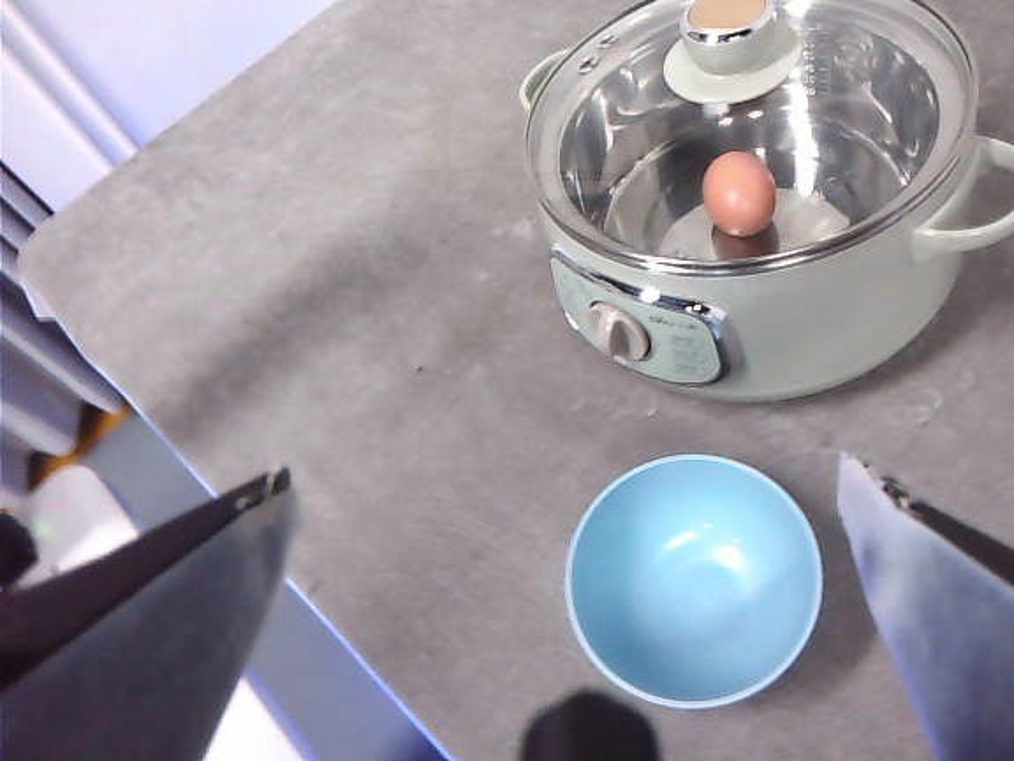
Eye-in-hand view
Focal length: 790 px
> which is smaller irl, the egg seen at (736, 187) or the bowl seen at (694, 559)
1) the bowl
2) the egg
2
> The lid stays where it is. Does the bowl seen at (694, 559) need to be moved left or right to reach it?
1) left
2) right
2
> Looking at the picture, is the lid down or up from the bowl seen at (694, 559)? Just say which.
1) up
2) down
1
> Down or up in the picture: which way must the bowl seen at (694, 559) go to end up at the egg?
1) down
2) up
2
